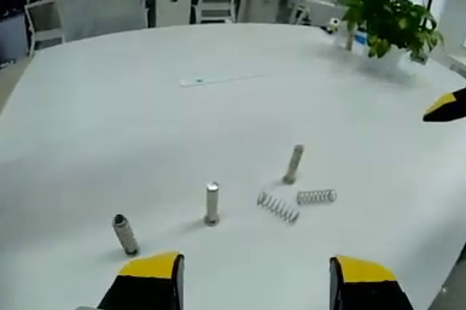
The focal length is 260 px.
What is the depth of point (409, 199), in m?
0.34
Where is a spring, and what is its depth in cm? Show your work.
Location: (283, 209)
Endpoints: (258, 196), (296, 218)
Span in pixels = sqrt((296 - 258)^2 + (218 - 196)^2) = 44 px
Physical span: about 5.3 cm
Distance = focal length * physical span / span in pixels = 260 * 5.3 / 44 = 31.3 cm
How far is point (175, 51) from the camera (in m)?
0.71
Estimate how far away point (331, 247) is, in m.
0.26
